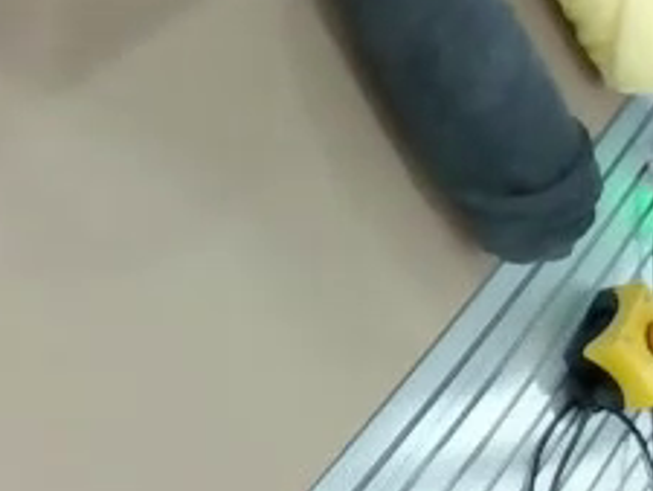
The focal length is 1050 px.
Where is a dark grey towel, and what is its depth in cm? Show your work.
Location: (445, 45)
Endpoints: (393, 111), (528, 44)
Span in pixels = √((528 − 393)² + (111 − 44)²) = 151 px
Real span ≈ 7.7 cm
Depth = focal length × real span ÷ span in pixels = 1050 × 7.7 ÷ 151 = 53.5 cm
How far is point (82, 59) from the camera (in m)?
0.449
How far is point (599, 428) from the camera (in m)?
0.821
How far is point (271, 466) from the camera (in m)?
0.472
